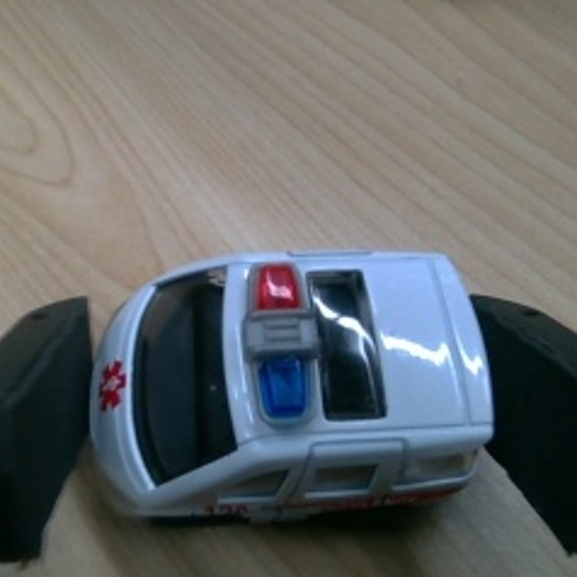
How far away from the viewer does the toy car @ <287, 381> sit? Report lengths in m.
Approximately 0.070 m

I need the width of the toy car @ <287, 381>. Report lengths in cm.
Approximately 3.9 cm

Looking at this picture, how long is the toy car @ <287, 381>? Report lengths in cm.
Approximately 5.8 cm

